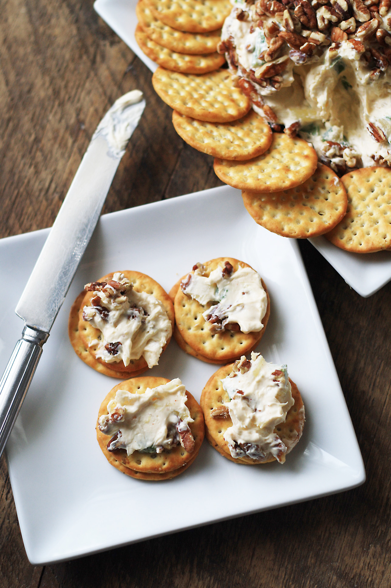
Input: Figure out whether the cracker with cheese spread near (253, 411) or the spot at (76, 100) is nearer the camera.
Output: cracker with cheese spread near (253, 411)
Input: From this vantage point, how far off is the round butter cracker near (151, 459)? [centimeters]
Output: 34.0
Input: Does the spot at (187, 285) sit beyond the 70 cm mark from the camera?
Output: no
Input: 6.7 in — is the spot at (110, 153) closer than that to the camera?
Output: no
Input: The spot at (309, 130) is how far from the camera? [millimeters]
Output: 371
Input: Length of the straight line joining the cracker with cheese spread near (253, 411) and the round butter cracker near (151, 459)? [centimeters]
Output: 6.4
